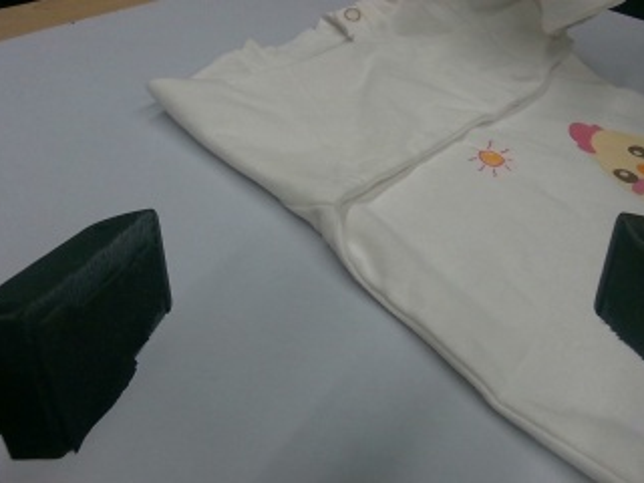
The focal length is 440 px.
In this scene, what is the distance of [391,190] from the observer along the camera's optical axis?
0.685 feet

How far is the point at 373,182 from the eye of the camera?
208 millimetres

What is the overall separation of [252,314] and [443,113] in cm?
16.9

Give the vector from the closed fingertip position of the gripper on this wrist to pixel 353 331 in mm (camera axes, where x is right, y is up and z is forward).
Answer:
(0, -37, 53)

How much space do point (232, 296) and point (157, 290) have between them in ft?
0.276

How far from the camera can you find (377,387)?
14.6 cm

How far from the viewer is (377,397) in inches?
5.67

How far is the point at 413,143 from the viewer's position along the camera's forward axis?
23.4cm

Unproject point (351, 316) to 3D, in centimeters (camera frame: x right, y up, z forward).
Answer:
(1.1, -2.8, 16.4)

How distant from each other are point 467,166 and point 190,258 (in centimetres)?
14.6

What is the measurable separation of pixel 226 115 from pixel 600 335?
198 mm

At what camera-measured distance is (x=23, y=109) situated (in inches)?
9.49

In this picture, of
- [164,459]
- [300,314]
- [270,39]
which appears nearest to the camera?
[164,459]

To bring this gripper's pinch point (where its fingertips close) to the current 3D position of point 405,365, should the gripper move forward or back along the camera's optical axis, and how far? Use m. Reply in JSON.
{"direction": "forward", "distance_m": 0.045}

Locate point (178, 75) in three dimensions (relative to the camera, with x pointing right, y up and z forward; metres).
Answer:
(-0.088, 0.102, 0.274)

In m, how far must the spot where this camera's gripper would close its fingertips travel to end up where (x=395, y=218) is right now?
0.092

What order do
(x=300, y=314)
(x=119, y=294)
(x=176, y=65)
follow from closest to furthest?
(x=119, y=294) < (x=300, y=314) < (x=176, y=65)

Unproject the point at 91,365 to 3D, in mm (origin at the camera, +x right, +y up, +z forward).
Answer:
(-34, -18, 66)

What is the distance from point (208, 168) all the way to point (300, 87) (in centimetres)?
8.0

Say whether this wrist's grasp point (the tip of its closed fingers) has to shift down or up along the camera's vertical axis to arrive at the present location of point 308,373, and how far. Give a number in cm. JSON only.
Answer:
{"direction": "down", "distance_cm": 4.9}

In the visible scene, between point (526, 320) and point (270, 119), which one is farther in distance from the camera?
point (270, 119)

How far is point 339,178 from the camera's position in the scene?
208 mm

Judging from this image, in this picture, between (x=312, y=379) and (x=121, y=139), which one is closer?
(x=312, y=379)

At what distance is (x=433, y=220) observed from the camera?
0.198 meters

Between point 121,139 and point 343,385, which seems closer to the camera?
point 343,385

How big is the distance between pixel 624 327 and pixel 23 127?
0.268 m

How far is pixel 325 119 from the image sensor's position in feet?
0.789
